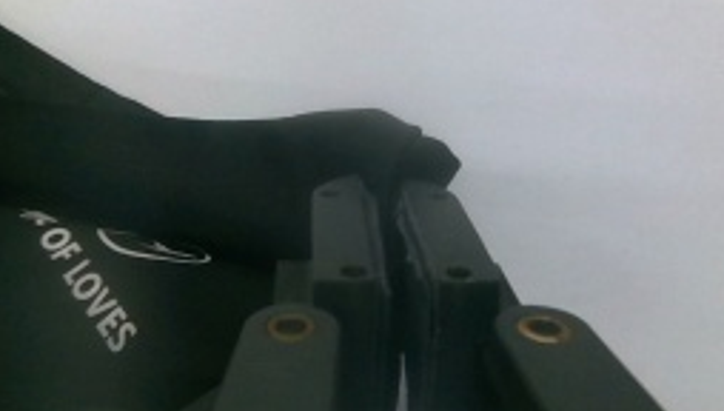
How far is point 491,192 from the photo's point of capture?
16.7 centimetres

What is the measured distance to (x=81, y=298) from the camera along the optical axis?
0.412 ft

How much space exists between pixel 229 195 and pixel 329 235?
6.2 cm

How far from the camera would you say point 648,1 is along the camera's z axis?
0.219m

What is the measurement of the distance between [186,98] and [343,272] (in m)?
0.131

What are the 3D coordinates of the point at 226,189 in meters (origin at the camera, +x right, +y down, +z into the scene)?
(-0.032, -0.004, 0.145)

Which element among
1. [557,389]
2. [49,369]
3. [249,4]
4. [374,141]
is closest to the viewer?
[557,389]

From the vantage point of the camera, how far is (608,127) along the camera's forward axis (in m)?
0.182

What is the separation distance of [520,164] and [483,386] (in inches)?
4.21

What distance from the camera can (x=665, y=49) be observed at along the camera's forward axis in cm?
20.3

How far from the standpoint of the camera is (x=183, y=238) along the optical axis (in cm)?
14.4

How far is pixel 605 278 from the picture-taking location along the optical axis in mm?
151

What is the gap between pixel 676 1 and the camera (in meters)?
0.219

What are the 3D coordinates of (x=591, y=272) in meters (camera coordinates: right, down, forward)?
(0.054, 0.016, 0.152)

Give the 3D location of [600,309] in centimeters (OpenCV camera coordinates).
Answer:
(5.4, 2.4, 14.6)

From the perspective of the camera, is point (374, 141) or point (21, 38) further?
point (21, 38)

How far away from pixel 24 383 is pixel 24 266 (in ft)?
0.114

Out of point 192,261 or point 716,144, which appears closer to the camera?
point 192,261

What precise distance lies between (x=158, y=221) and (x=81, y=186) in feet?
0.084

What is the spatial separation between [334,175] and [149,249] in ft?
0.152

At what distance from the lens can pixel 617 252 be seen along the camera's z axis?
156 mm

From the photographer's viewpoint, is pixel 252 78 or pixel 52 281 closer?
pixel 52 281

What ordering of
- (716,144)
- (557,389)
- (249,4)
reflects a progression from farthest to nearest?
(249,4), (716,144), (557,389)
